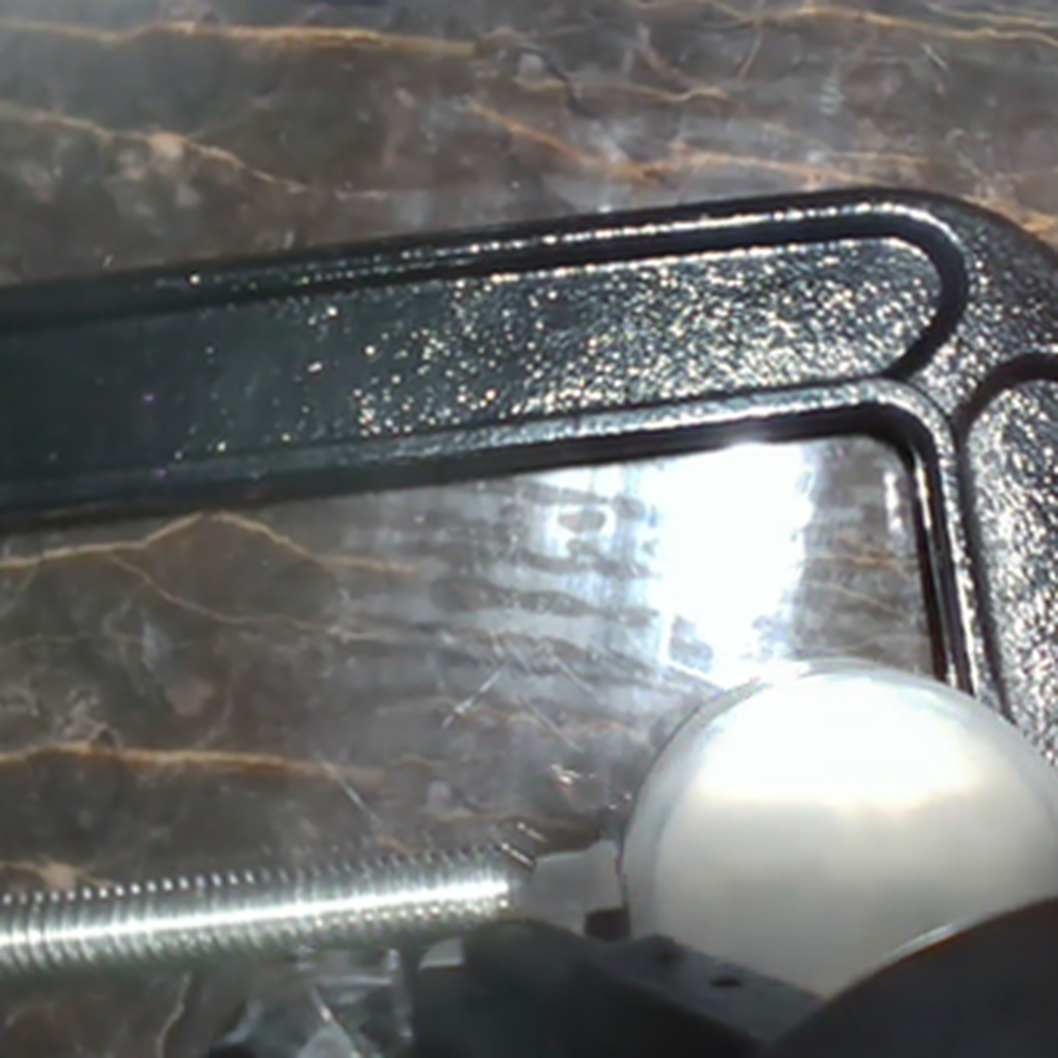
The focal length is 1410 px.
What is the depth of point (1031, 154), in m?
0.281
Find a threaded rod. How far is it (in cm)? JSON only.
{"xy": [170, 925], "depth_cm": 25.6}
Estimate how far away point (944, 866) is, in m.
0.193
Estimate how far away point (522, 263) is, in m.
0.272
